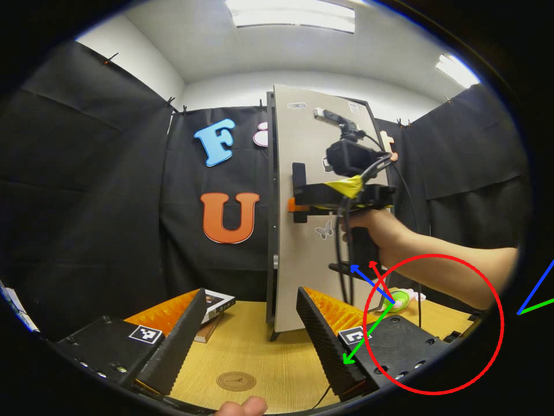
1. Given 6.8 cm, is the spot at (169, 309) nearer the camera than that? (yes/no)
no
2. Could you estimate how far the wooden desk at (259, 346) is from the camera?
Estimated at 42.4 cm.
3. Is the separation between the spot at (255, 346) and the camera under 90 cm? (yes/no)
yes
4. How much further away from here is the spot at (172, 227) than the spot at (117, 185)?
The spot at (172, 227) sits 21.3 cm further back.
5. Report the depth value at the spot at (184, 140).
It's 101.2 cm away.
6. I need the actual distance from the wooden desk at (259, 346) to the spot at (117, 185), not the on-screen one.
About 98.4 cm.
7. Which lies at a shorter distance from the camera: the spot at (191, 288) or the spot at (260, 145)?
I'd say the spot at (191, 288).
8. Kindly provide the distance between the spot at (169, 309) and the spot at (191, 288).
Estimated: 90.8 cm.
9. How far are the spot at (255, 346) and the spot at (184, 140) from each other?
Straight line: 127.4 cm.
